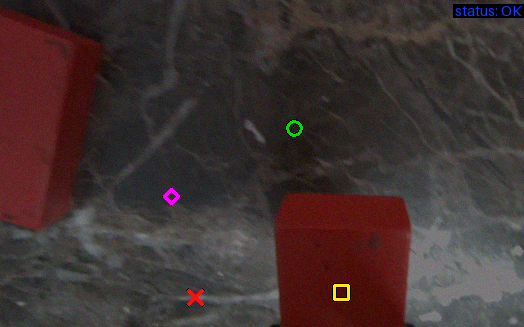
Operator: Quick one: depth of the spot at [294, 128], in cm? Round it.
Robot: Around 13 centimetres.
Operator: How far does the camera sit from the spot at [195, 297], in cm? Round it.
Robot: Around 15 centimetres.
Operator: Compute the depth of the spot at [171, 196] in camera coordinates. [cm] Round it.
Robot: Around 14 centimetres.
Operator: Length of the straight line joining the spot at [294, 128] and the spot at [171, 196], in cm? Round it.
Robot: Around 5 centimetres.
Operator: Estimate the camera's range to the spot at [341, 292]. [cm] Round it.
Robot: Around 8 centimetres.
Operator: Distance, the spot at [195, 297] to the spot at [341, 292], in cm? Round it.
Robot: Around 9 centimetres.
